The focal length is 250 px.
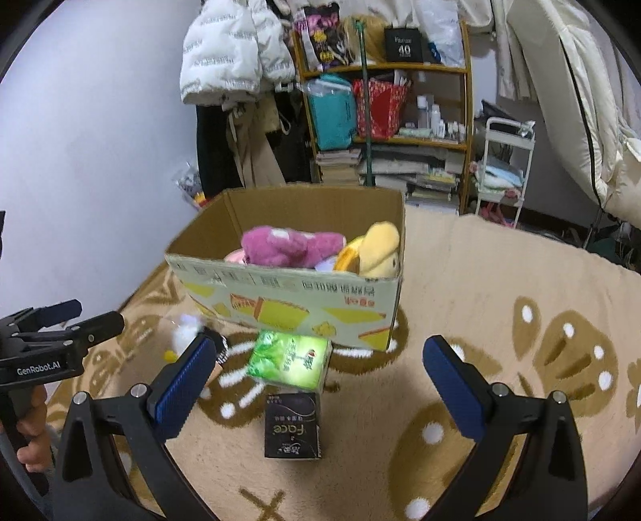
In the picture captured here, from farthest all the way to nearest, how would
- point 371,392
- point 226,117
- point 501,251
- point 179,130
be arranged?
point 179,130 > point 226,117 > point 501,251 > point 371,392

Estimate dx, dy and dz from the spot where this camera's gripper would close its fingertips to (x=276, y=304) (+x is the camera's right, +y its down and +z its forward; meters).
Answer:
(-0.042, -0.001, 0.099)

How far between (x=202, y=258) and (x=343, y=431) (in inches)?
10.30

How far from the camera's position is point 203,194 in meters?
1.045

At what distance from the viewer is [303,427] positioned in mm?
179

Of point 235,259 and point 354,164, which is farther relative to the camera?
point 354,164

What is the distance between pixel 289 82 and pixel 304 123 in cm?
27.8

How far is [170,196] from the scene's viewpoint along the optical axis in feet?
3.395

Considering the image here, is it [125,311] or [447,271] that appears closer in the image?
[447,271]

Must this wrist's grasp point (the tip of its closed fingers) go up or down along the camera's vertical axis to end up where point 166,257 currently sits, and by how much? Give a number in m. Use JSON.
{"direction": "up", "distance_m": 0.047}

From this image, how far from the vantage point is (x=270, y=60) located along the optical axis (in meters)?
0.681

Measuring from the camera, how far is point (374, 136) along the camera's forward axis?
89.4 centimetres

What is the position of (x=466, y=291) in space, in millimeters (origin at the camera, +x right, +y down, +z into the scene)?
(191, 32, 281)

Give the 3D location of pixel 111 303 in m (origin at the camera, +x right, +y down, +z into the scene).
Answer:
(-0.990, 0.175, 0.856)

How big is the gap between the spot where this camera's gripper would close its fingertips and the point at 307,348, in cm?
10.7

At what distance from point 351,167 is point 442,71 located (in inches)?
23.68

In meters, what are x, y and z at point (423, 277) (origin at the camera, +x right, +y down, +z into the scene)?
(0.140, 0.015, 0.313)

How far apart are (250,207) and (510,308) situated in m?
0.382

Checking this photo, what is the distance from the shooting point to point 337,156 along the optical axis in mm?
999

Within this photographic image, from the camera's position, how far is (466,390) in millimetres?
64

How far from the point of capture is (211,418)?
20.6cm

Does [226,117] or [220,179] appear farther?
[220,179]

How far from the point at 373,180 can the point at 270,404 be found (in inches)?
40.66

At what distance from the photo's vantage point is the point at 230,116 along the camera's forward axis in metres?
0.856

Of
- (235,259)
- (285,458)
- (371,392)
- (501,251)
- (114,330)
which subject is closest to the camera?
(114,330)

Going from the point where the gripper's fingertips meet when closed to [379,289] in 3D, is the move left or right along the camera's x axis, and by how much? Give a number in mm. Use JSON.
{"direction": "right", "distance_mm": 43}

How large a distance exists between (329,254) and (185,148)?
1.158m
